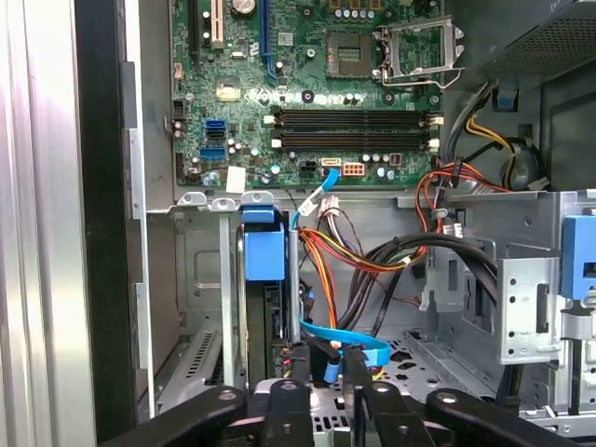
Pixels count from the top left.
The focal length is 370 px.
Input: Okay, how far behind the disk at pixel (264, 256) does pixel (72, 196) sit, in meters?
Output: 0.141 meters
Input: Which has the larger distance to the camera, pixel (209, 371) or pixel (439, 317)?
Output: Pixel (439, 317)
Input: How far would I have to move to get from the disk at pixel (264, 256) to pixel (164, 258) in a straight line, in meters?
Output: 0.139 meters
